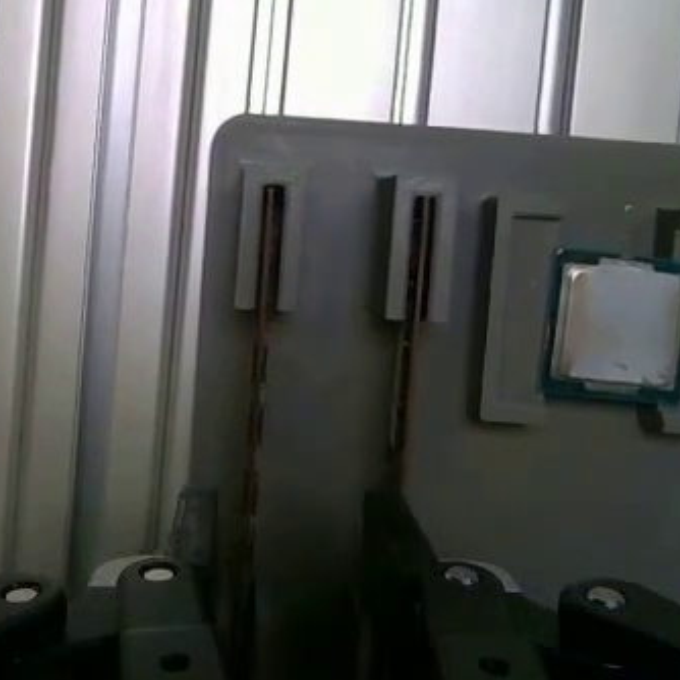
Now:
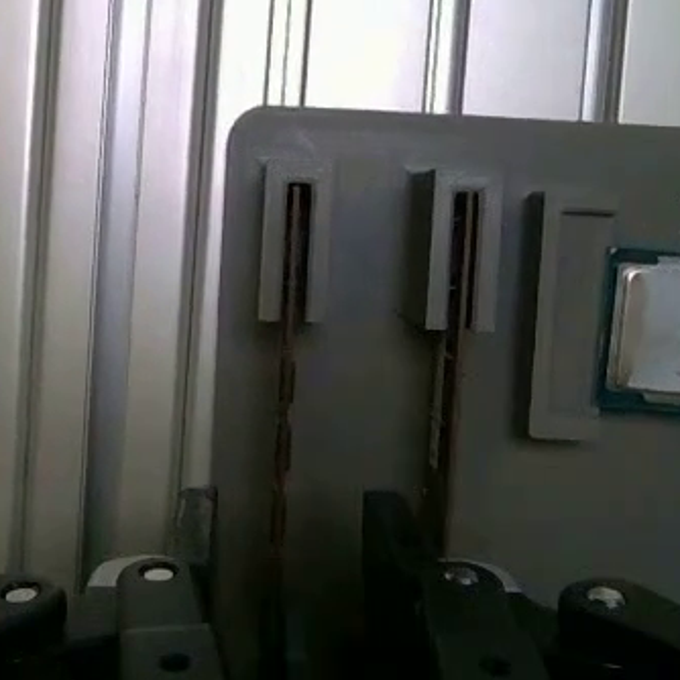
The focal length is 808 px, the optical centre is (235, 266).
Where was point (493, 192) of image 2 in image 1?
[448, 197]
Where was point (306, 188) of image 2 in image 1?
[280, 190]
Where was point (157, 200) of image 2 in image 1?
[146, 202]
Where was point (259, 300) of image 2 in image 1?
[236, 291]
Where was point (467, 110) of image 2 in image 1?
[431, 121]
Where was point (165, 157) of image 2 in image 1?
[154, 159]
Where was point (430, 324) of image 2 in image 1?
[390, 315]
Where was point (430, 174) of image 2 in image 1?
[392, 179]
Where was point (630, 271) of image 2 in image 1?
[574, 271]
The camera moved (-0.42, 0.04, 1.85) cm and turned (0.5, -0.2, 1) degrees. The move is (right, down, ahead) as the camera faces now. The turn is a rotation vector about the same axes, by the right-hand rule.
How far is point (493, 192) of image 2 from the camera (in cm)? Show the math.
Same point in image 1: (448, 197)
Lens distortion: small
With the camera's turn undone = (448, 197) rotated by (-0.5, 0.2, -1) degrees = (450, 200)
Parallax in x = 450 − 493 = -43 px
Pixels from centre = 450 − 235 = 215 px
Depth = (focal length × move right − pixels from centre × move ahead) ÷ parallax = (808 × (-0.42) − 215 × 1.85) ÷ (-43) = (-339.36 − 397.75) ÷ (-43) = -737.11 ÷ (-43) = 17.1 cm
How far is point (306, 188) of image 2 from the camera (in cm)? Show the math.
Same point in image 1: (280, 190)
Lens distortion: small
With the camera's turn undone = (280, 190) rotated by (-0.5, 0.2, -1) degrees = (282, 196)
Parallax in x = 282 − 306 = -24 px
Pixels from centre = 282 − 235 = 47 px
Depth = (focal length × move right − pixels from centre × move ahead) ÷ parallax = (808 × (-0.42) − 47 × 1.85) ÷ (-24) = (-339.36 − 86.95) ÷ (-24) = -426.31 ÷ (-24) = 17.8 cm
